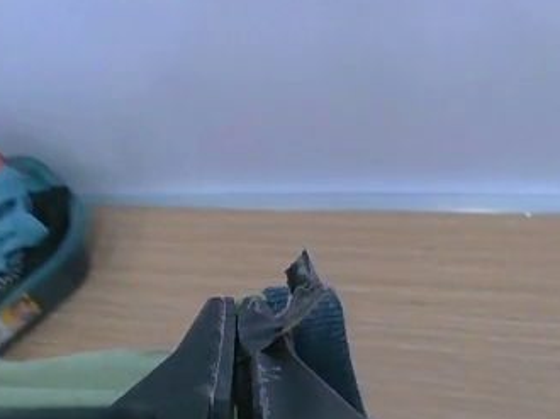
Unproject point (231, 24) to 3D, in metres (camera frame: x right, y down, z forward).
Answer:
(-0.048, -0.180, 0.653)

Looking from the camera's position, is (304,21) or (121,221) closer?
(304,21)

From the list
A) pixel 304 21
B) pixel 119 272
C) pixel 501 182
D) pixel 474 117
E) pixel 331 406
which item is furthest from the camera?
pixel 119 272

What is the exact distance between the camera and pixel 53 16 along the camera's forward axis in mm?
696

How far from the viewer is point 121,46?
70.7cm

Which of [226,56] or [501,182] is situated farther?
[501,182]

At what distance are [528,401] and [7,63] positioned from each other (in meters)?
0.66

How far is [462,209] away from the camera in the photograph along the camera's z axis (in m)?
0.75

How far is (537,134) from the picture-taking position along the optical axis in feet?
2.22

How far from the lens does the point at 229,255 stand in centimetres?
78.5

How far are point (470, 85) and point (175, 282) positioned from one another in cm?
39.1

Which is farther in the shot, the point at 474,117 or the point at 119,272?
the point at 119,272

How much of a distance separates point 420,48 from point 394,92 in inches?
2.36

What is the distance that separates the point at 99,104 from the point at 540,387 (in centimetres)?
56.4

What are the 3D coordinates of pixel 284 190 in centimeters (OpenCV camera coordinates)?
(0.4, -2.3, 83.4)

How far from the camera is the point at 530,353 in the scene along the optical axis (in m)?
0.62

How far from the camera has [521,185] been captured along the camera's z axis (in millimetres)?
737

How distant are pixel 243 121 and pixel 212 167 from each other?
0.10m

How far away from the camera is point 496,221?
72.1cm

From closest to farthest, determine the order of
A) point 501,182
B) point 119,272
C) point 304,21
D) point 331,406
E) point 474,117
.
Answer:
point 331,406, point 304,21, point 474,117, point 501,182, point 119,272

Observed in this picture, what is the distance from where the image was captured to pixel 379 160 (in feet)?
2.48

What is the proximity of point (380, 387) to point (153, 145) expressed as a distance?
406mm

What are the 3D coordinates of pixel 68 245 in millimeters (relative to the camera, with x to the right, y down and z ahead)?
(-244, 41, 756)
